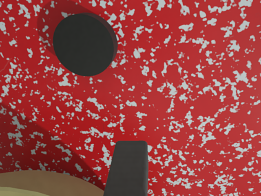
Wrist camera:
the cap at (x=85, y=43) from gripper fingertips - 0.084m.
